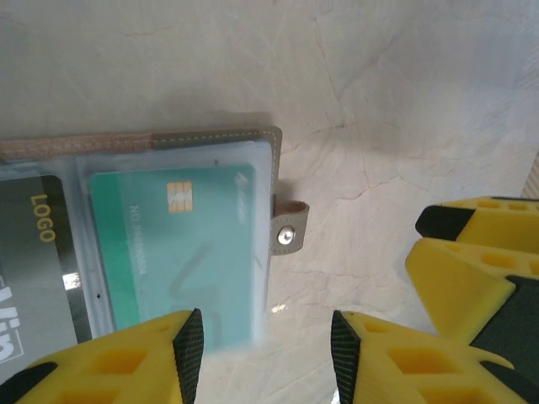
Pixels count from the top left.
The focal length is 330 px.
If the teal credit card at <174, 227> is dragged toward the black credit card at <44, 315>, which side of the teal credit card at <174, 227> leads, left or right? Answer in JSON. Answer: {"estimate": "left"}
If I put my fingers on the right side of the black credit card at <44, 315>, from the camera's view, are they between the black credit card at <44, 315> and the teal credit card at <174, 227>? Answer in JSON. Answer: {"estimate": "yes"}
